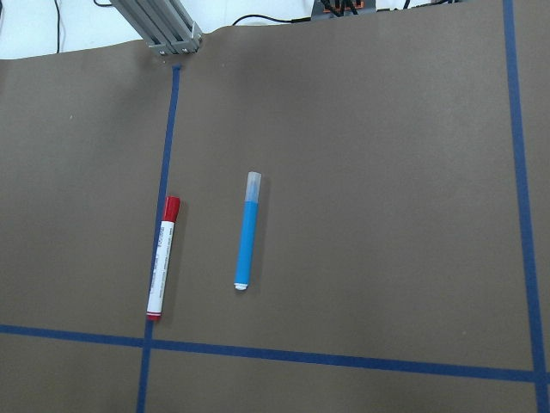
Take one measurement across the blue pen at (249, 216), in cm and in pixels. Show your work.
Physical span ≈ 13.4 cm
Edge pixels: (240, 290), (255, 172)
Span in the image = √((255 − 240)² + (290 − 172)²) = 119 px
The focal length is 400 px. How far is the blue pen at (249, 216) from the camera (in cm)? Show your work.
Depth = focal length × physical span ÷ span in the image = 400 × 13.4 ÷ 119 = 45.0 cm
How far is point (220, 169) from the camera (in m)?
0.48
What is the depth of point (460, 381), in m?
0.36
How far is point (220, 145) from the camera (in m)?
0.49
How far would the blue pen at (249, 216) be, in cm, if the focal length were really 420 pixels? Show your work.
Depth = focal length × physical span ÷ span in the image = 420 × 13.4 ÷ 119 = 47.3 cm
